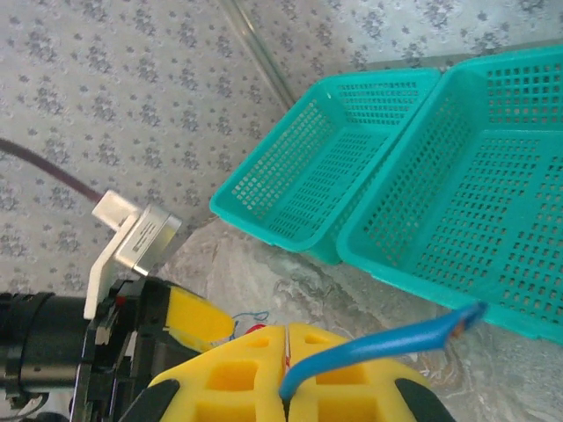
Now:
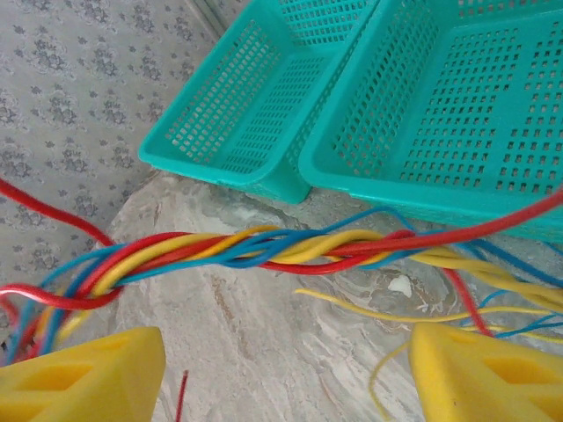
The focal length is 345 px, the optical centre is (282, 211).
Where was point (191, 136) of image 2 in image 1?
[252, 193]
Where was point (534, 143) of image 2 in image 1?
[536, 247]
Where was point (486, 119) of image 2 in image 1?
[499, 218]
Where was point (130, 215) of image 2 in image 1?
[193, 249]
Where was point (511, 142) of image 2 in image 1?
[517, 243]
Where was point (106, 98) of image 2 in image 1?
[187, 148]
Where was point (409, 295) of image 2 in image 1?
[415, 360]
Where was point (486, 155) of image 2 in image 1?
[495, 250]
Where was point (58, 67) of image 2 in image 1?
[155, 124]
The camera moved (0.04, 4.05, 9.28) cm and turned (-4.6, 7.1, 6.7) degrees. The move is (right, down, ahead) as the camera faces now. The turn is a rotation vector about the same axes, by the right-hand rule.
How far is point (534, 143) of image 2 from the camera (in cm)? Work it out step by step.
In image 1: (536, 247)
Lens distortion: small
With the camera's turn undone = (536, 247) rotated by (4.6, -7.1, -6.7) degrees = (476, 192)
Parallax in x = 476 - 534 = -58 px
Pixels from centre = 476 - 282 = 194 px
Depth = (focal length * move right - pixels from centre * move ahead) / parallax = (345 * 0.04 - 194 * 9.28) / (-58) = (13.8 - 1800.32) / (-58) = -1786.52 / (-58) = 30.8 cm
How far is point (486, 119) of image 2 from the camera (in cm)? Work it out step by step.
In image 1: (499, 218)
Lens distortion: small
With the camera's turn undone = (499, 218) rotated by (4.6, -7.1, -6.7) degrees = (442, 169)
Parallax in y = 169 - 119 = 50 px
Pixels from centre = 169 - 211 = -42 px
Depth = (focal length * move down - pixels from centre * move ahead) / parallax = (345 * 4.05 - (-42) * 9.28) / 50 = (1397.25 - (-389.76)) / 50 = 1787.01 / 50 = 35.7 cm
